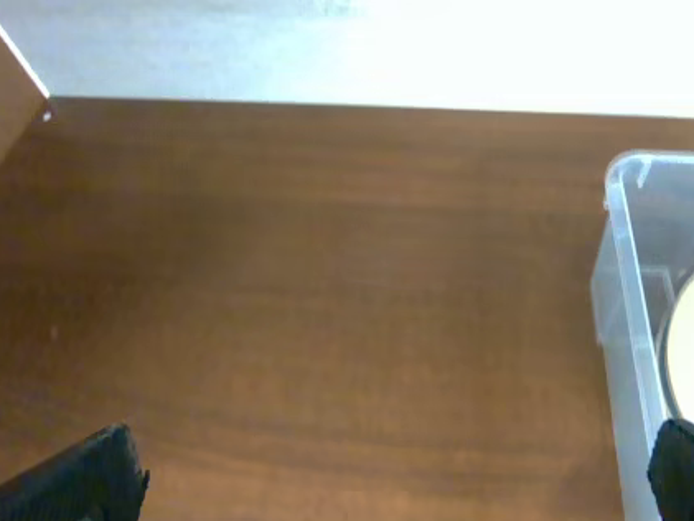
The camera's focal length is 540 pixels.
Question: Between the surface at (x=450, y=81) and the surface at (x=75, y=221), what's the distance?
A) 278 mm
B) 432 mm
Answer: B

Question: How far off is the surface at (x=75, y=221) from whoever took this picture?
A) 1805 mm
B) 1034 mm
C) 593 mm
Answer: C

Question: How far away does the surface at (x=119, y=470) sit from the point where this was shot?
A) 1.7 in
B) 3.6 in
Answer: B

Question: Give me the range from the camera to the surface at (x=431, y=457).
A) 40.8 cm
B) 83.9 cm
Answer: A

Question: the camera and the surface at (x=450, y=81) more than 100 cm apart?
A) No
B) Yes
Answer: A

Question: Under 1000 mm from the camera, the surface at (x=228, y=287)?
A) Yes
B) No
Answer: A

